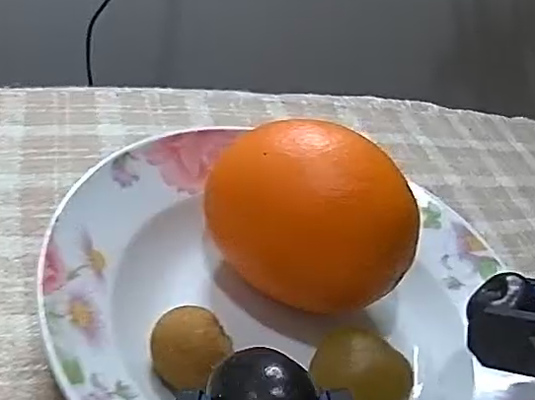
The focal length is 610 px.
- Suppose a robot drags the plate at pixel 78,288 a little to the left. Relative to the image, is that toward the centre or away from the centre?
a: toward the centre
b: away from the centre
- b
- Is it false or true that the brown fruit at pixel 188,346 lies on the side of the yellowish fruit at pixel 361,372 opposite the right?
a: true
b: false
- a
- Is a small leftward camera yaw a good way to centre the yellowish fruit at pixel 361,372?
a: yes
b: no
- b
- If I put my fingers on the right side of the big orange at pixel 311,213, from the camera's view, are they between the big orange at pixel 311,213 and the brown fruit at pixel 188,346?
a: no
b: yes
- a
